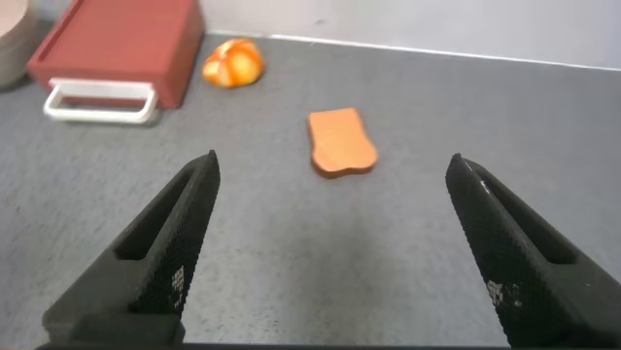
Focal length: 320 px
What's the range from the camera to the spot at pixel (619,264)?

Close to 0.412 m.

Need depth of the spot at pixel (219,104) from the camera.

It's roughly 0.525 m from the lens.

Need depth of the spot at pixel (193,257) from the camera.

The depth is 0.100 m.

Estimate, in the real 3D scene, the distance from the spot at pixel (219,104) to the spot at pixel (265,139).

It's about 0.108 m.

